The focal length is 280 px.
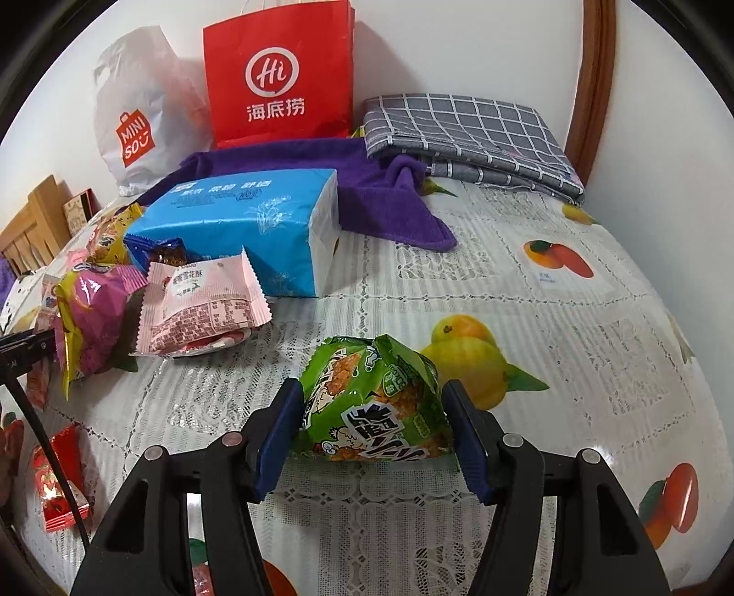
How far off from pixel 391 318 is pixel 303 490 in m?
0.107

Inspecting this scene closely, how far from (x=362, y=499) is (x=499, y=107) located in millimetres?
585

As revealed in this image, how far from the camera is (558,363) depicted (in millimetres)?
144

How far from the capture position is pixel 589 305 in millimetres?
180

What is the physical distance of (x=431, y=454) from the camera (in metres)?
0.094

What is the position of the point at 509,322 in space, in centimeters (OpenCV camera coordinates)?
(8.7, 0.7, 16.6)

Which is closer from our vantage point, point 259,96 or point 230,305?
point 230,305

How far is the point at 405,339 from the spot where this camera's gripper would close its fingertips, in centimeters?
3.8

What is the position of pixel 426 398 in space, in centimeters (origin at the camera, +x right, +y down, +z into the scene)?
(1.8, 2.9, 9.2)

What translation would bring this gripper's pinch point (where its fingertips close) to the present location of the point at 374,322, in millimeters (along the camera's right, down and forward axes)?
(-1, -31, 36)

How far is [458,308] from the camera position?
174mm

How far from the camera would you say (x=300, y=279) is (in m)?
0.166

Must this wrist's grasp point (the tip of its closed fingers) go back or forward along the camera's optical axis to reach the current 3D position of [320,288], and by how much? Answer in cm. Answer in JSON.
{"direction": "forward", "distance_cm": 4.8}

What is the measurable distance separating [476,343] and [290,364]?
10.4cm

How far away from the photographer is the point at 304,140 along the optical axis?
352 millimetres

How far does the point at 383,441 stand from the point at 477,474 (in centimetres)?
3.5

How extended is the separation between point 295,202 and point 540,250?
0.718ft

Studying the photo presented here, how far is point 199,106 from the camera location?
1.067ft

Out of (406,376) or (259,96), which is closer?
(406,376)

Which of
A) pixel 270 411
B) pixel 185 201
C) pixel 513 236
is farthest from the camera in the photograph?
pixel 513 236

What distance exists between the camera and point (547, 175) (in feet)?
1.015

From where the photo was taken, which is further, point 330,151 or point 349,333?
point 330,151

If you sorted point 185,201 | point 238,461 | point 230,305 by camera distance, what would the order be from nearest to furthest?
point 238,461 < point 230,305 < point 185,201

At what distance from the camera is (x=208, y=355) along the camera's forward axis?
0.463 ft

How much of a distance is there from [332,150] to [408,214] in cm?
22.6

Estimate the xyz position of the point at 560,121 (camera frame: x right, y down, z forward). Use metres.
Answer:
(0.396, -0.404, 0.395)

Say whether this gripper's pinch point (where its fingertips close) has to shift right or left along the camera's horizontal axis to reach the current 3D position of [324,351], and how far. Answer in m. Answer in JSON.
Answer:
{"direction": "left", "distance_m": 0.020}
